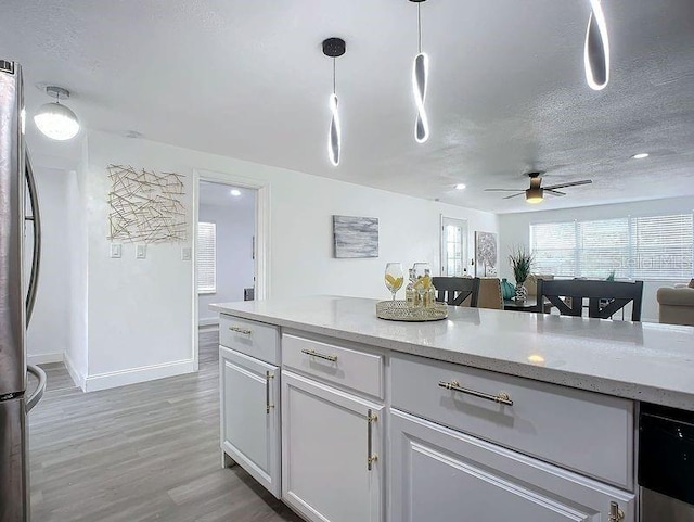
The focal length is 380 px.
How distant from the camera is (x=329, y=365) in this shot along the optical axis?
1371mm

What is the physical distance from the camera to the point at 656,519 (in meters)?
0.70

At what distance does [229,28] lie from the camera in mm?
1811

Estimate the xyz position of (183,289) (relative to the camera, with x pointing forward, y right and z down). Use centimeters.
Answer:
(372, -162, 28)

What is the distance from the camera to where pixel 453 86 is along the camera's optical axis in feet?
7.95

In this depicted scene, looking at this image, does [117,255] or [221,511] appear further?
[117,255]

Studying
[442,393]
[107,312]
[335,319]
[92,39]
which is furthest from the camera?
[107,312]

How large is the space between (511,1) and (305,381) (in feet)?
5.99

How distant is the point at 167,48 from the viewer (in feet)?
6.50

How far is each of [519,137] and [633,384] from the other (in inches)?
125

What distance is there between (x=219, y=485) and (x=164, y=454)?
20.7 inches

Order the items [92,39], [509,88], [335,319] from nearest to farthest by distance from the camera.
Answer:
1. [335,319]
2. [92,39]
3. [509,88]

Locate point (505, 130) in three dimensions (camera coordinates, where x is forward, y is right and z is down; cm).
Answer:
(324, 137, -112)

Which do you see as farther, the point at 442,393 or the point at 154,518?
the point at 154,518

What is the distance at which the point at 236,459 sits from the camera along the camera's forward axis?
1878 millimetres

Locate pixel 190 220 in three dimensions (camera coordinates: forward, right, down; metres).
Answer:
(3.76, -1.57, -0.40)

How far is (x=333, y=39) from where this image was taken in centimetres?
189

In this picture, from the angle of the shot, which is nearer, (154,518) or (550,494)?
(550,494)

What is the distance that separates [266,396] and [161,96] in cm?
214

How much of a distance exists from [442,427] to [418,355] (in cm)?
20

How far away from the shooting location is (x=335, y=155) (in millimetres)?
2084

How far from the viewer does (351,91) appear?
2.49 metres

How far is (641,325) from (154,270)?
3.63m
